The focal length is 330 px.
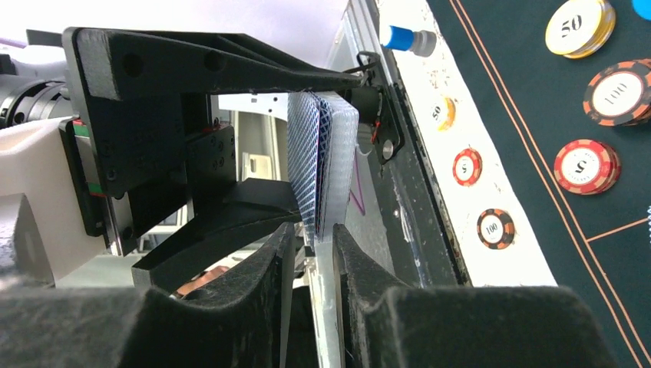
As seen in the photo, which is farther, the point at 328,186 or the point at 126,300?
the point at 328,186

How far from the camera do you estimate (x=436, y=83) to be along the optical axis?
0.424 meters

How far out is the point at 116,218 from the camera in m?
0.138

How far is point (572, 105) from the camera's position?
0.260 m

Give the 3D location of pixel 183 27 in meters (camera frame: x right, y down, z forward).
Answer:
(-0.299, -0.331, 0.688)

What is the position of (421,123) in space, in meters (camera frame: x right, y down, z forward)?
(0.128, -0.085, 0.453)

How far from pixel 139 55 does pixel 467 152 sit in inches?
13.02

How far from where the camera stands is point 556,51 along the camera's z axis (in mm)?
255

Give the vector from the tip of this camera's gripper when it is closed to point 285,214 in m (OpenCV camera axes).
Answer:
(-0.018, -0.003, 0.036)

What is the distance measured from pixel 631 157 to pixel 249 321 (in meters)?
0.276

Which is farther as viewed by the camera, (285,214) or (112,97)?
(285,214)

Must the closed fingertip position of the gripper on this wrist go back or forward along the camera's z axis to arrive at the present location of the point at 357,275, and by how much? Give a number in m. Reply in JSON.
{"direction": "back", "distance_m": 0.064}

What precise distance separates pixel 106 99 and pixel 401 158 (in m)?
0.424

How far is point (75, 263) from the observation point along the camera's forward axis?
0.432 feet

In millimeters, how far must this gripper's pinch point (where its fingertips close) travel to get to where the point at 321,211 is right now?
8

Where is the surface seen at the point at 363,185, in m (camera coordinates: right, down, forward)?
(0.066, 0.000, 0.615)

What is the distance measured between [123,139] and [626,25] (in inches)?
12.42

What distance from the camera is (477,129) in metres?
0.355

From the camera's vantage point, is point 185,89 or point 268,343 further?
point 185,89

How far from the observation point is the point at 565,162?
25.4 centimetres

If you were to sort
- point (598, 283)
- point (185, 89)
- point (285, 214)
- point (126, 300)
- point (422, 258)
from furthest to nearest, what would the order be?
point (422, 258) → point (598, 283) → point (285, 214) → point (185, 89) → point (126, 300)

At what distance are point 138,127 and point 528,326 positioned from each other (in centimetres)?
14.8

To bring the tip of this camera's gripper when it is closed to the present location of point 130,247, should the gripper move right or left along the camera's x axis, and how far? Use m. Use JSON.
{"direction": "left", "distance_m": 0.083}

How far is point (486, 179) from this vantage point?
344 millimetres

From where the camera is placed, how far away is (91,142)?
118 mm

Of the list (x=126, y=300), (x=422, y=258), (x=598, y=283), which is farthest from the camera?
(x=422, y=258)

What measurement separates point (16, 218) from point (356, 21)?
0.677 m
